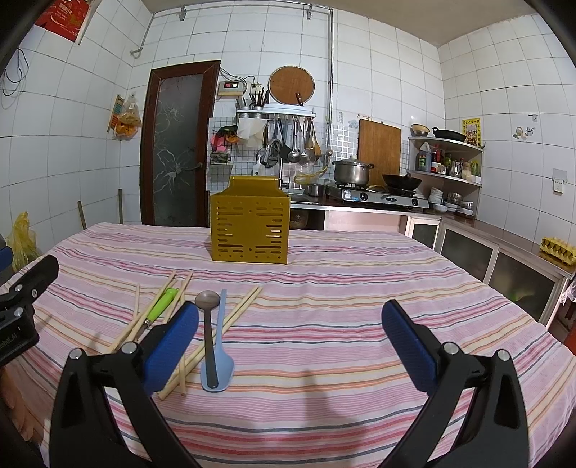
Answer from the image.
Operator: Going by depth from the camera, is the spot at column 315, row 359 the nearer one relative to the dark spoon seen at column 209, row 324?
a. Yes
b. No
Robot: a
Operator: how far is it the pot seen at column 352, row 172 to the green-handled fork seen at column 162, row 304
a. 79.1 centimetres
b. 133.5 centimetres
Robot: b
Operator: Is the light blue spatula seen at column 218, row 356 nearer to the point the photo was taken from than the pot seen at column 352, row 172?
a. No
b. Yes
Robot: b
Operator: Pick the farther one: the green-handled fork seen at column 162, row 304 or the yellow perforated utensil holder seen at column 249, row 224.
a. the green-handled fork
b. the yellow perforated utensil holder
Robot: b
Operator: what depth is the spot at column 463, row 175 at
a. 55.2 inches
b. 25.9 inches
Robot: a
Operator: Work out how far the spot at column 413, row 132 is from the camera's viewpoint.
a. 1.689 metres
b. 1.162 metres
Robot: a
